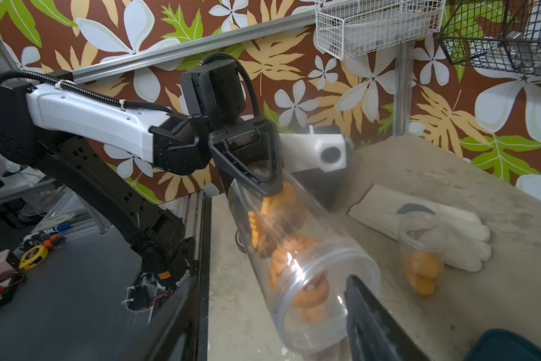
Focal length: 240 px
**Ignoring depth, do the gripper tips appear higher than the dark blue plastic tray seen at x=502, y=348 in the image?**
yes

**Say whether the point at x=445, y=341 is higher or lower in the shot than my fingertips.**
lower

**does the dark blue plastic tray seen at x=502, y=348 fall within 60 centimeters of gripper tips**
yes

